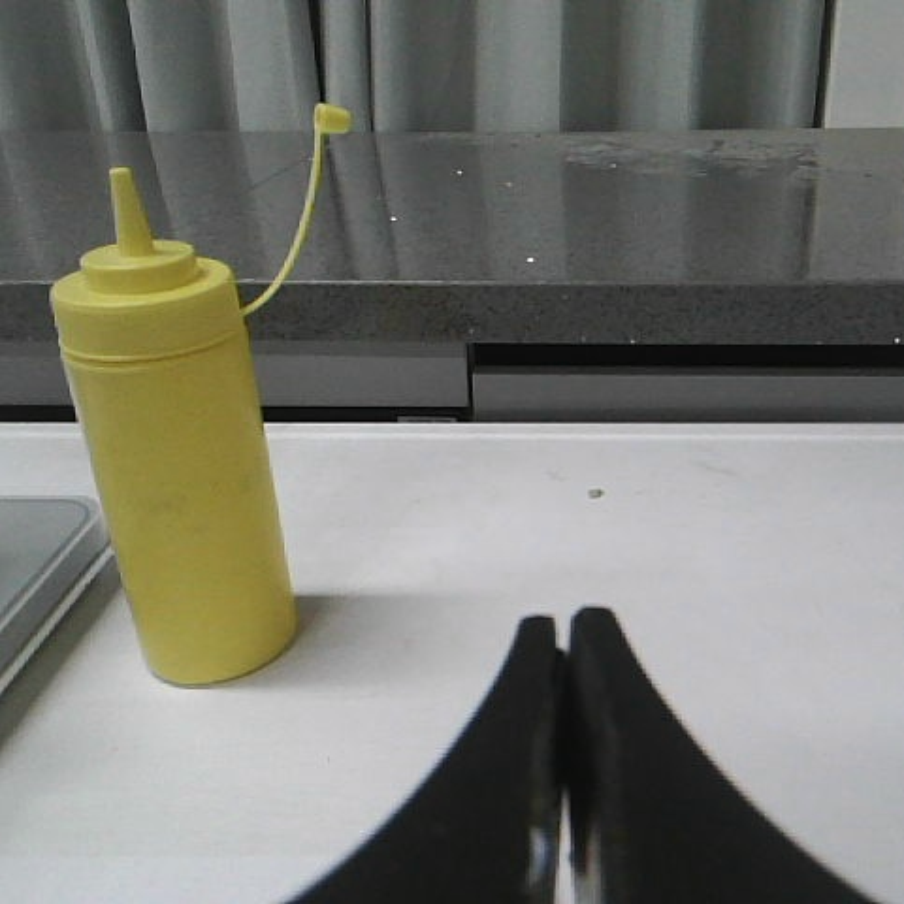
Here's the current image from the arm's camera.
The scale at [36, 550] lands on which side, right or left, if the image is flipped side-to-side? Right
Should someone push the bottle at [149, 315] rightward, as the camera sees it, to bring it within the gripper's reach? Yes
